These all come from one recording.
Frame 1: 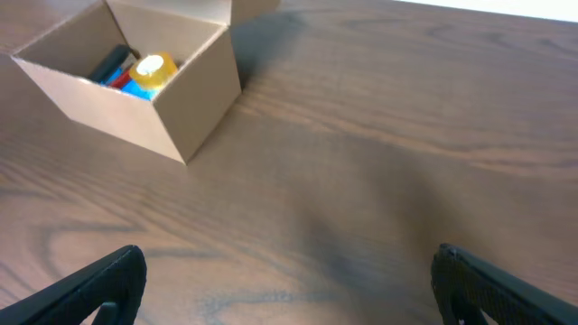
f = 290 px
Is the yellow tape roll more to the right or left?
left

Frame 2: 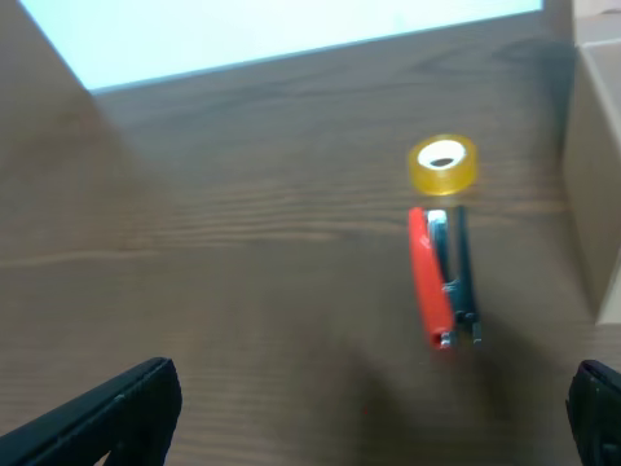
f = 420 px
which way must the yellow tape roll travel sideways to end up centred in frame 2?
left

